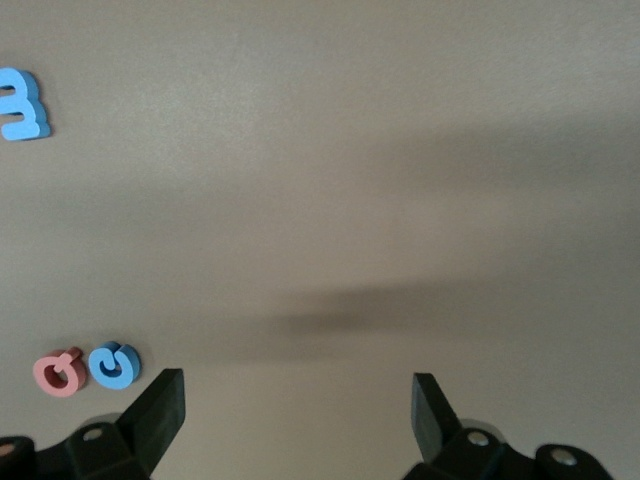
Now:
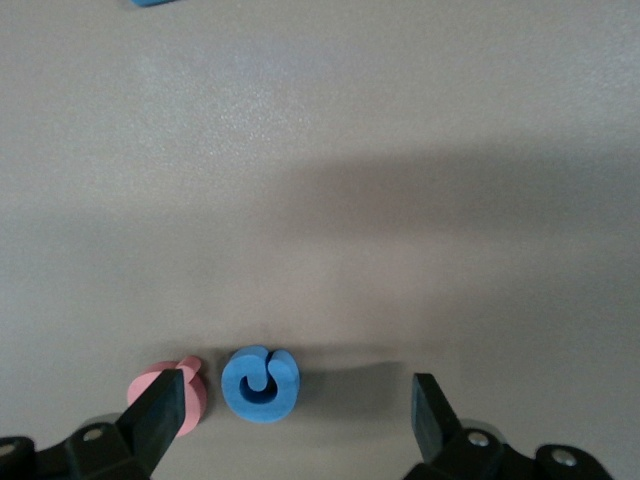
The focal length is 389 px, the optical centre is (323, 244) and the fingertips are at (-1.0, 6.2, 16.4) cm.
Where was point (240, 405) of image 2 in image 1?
[100, 378]
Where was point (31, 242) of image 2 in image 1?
out of view
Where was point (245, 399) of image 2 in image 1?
[103, 374]
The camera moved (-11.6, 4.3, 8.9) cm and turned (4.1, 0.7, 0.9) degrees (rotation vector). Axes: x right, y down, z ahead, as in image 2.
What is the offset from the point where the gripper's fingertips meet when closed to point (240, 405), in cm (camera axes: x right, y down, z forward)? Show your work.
In image 1: (100, 378)
Lens distortion: small
With the camera's turn undone = (100, 378) rotated by (-4.1, -0.7, -0.9) degrees = (90, 415)
Disparity in x = 90 - 240 = -150 px
Pixels from centre = 90 - 323 = -233 px
Depth = (focal length * move right - pixels from centre * move ahead) / disparity = (389 * (-11.6) - (-233) * 8.9) / (-150) = (-4512.4 - (-2073.7)) / (-150) = -2438.7 / (-150) = 16.3 cm
Right of the camera = (x - centre x) * depth / focal length = (240 - 323) * 16.3 / 389 = -3.5 cm
Down from the camera = (y - centre y) * depth / focal length = (405 - 244) * 16.3 / 389 = 6.7 cm
Offset = (right, down, depth) - fingertips = (-3.5, 6.7, 16.3) - (-1.0, 6.2, 16.4) = (-2.5, 0.5, -0.1) cm
If I closed now, would that point be between the fingertips? maybe
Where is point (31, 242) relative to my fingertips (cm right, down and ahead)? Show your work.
In image 1: out of view, so can't triangulate
Depth ≈ 16.1 cm
Right of the camera = (x - centre x) * depth / focal length = (31 - 323) * 16.1 / 389 = -12.1 cm
Down from the camera = (y - centre y) * depth / focal length = (242 - 244) * 16.1 / 389 = -0.1 cm
Offset = (right, down, depth) - fingertips = (-12.1, -0.1, 16.1) - (-1.0, 6.2, 16.4) = (-11.1, -6.3, -0.3) cm
If I closed now, would that point be between the fingertips? no
